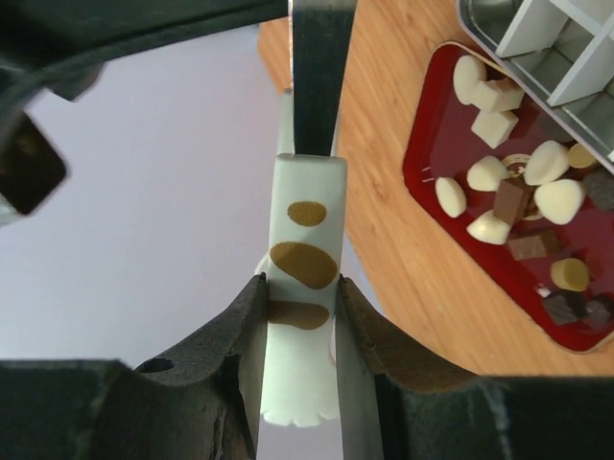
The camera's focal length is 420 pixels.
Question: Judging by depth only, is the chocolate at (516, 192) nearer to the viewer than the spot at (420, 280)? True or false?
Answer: True.

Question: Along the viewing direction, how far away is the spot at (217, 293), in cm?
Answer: 60.5 centimeters.

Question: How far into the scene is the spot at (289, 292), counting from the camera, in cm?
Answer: 13.6 centimeters.

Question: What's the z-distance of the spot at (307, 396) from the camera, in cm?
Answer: 14.6 centimeters.

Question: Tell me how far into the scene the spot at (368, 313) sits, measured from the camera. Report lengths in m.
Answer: 0.104 meters.

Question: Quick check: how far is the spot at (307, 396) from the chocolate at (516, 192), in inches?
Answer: 10.1 inches.

